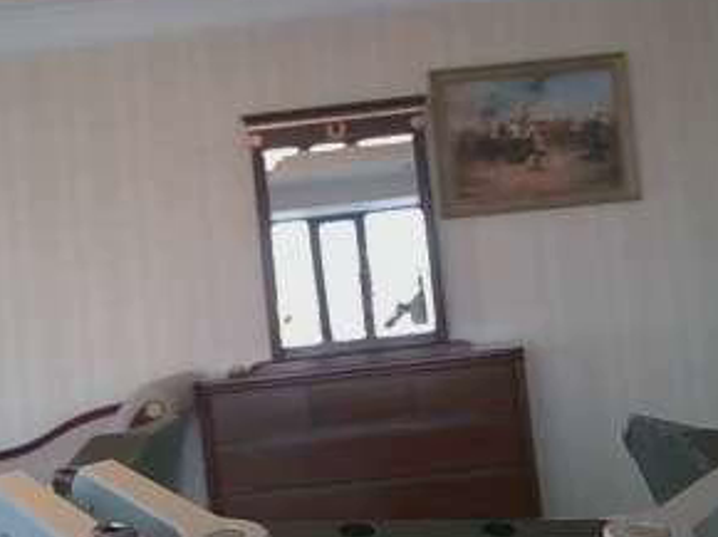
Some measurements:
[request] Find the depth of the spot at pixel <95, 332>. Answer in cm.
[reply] 396.1
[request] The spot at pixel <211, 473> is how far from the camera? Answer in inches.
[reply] 136.1
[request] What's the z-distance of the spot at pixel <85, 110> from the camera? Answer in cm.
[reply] 398.5
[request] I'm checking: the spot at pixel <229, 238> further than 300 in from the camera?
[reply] Nope.
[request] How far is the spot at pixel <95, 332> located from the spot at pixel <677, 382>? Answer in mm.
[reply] 2340
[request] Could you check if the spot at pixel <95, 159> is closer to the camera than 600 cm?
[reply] Yep.
